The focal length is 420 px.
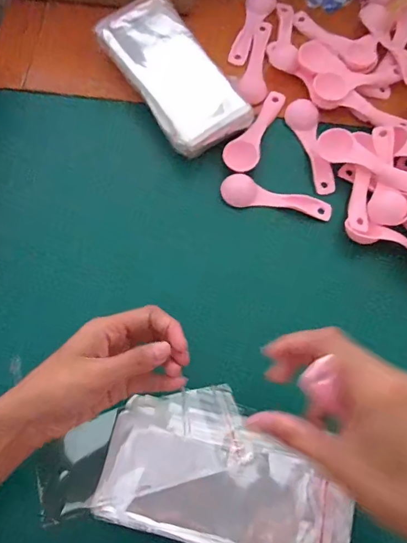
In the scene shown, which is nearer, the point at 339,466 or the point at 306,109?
the point at 339,466

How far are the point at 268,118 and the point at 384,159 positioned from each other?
4.99 inches

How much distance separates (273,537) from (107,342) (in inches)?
7.82

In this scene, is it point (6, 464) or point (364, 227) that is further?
point (364, 227)

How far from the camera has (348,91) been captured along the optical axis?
461 mm

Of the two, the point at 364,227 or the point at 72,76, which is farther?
the point at 72,76

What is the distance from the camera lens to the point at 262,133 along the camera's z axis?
0.458 metres

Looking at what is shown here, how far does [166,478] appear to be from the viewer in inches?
13.02

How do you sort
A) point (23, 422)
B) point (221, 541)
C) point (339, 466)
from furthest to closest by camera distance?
point (221, 541) > point (23, 422) > point (339, 466)

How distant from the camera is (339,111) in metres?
0.505

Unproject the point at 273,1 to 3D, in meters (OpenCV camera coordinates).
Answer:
(0.081, -0.317, 0.523)

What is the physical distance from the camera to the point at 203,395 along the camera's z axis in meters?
0.362

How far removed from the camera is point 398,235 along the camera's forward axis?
1.361 feet

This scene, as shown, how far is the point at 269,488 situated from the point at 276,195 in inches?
10.99

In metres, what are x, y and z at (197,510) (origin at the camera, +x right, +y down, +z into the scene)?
(-0.005, 0.191, 0.323)

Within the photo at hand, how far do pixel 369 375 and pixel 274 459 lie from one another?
0.497 feet

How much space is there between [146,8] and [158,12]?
0.56 inches

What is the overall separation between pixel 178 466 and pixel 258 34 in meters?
0.475

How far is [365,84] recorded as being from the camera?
0.472 m

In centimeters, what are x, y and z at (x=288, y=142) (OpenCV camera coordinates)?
(9.3, -14.0, 47.5)

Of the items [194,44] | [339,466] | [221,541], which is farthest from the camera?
[194,44]

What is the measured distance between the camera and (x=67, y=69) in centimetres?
49.8

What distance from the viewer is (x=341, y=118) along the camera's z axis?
507mm
